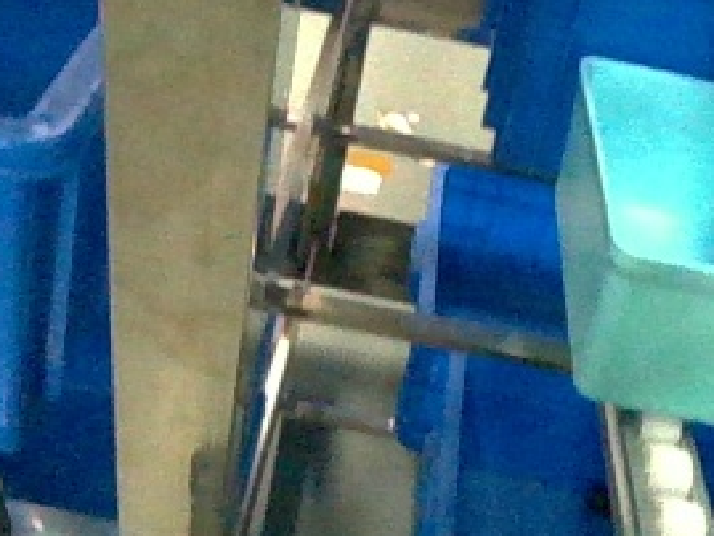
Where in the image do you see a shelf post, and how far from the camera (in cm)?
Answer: x=181, y=128, 24 cm
